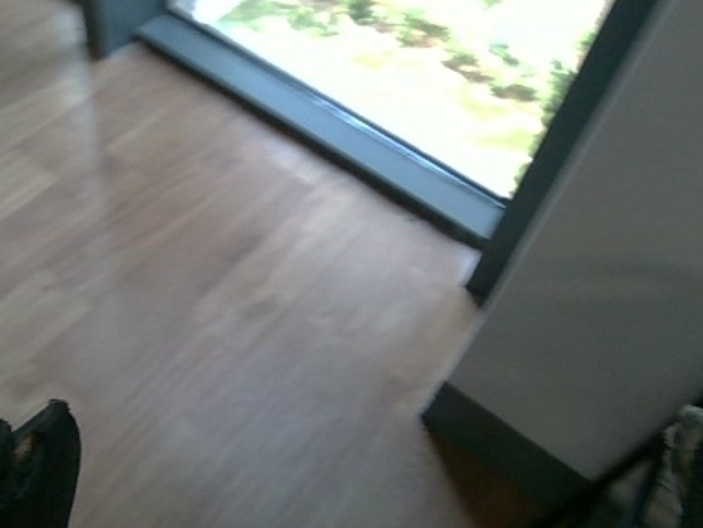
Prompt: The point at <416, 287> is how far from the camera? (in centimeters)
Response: About 107.4 centimeters from the camera.

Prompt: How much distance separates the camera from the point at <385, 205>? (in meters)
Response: That's 1.170 meters.

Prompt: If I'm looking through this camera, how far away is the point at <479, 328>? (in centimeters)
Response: It's about 71.4 centimeters away.

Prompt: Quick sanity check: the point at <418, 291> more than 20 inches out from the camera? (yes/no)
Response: yes

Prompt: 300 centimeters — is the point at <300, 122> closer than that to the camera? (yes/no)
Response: yes

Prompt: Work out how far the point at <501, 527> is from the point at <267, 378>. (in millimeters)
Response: About 332 millimeters.

